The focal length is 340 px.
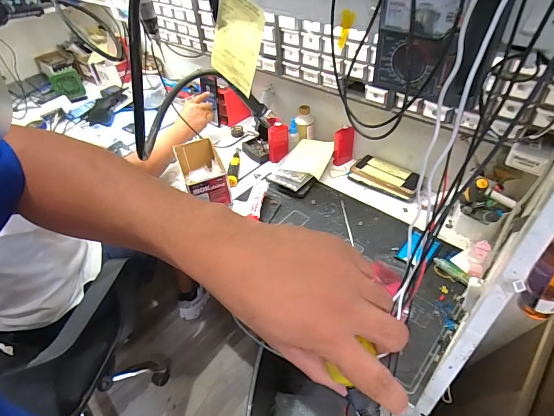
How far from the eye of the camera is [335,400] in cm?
104.2

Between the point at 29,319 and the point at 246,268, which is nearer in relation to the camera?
the point at 246,268

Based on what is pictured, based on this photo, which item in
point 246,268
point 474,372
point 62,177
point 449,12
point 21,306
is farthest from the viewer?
point 474,372

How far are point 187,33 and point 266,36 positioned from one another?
30.4cm

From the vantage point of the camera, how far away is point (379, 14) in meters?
0.388

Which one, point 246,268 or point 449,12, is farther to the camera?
point 449,12

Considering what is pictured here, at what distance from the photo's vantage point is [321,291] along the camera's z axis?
0.217 meters

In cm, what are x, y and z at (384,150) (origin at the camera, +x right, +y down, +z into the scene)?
(26.7, -14.2, 85.1)

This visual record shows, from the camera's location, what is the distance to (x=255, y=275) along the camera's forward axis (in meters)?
0.224

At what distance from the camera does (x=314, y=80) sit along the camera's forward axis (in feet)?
2.478

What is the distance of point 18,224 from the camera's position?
647 mm

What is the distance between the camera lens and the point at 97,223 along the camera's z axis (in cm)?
27.9

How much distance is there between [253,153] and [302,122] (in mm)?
162

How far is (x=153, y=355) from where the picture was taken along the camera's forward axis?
137.1 cm

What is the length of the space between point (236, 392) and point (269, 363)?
25.3cm

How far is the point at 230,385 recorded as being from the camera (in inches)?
50.02

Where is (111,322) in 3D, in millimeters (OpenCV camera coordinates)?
(-432, 299, 898)

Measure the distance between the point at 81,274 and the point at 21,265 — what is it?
14.6 centimetres

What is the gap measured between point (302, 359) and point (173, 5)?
0.946 meters

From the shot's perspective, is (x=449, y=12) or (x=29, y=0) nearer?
(x=449, y=12)

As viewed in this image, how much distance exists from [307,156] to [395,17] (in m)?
0.552

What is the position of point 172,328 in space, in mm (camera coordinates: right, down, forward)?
(-449, 517, 1471)

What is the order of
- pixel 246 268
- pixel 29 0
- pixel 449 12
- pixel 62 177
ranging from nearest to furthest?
pixel 246 268
pixel 62 177
pixel 449 12
pixel 29 0
